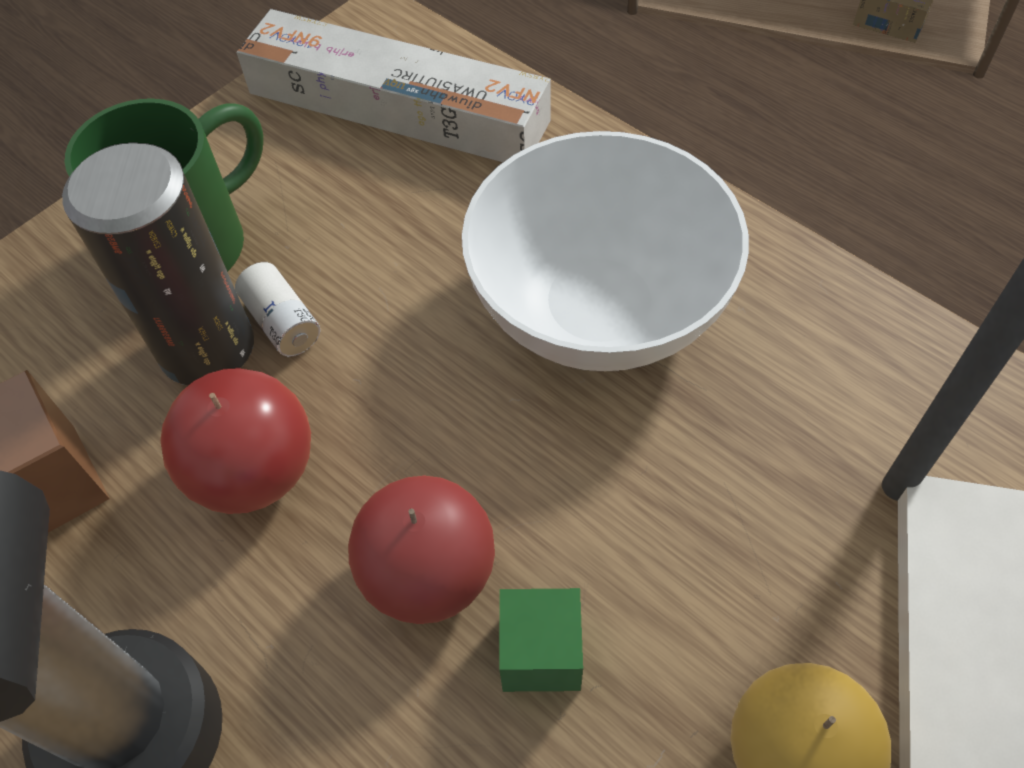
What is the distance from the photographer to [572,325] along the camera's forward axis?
548 mm

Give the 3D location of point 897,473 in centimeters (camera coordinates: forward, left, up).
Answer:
(47.5, -18.4, -4.3)

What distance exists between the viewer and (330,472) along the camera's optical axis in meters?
0.509

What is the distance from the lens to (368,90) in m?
0.612

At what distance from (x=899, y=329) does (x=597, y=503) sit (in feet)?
0.648

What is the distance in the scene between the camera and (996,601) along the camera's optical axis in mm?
447

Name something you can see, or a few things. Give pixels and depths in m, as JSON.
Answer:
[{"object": "bowl", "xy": [604, 249], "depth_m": 0.574}, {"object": "block", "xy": [540, 640], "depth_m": 0.424}]

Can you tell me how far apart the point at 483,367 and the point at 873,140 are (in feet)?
5.091

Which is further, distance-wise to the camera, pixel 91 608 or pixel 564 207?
pixel 564 207

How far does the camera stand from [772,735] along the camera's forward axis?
1.262ft

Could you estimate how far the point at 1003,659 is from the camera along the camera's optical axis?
43.4cm

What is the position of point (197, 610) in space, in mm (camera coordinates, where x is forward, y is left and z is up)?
(473, 149, -107)

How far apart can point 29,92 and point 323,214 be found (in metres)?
1.709

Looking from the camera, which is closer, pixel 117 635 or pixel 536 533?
pixel 117 635

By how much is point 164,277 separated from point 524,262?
0.648 ft

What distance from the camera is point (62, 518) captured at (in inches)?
19.44

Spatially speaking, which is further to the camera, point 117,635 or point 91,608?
point 91,608

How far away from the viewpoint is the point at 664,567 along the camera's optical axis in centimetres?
47.7
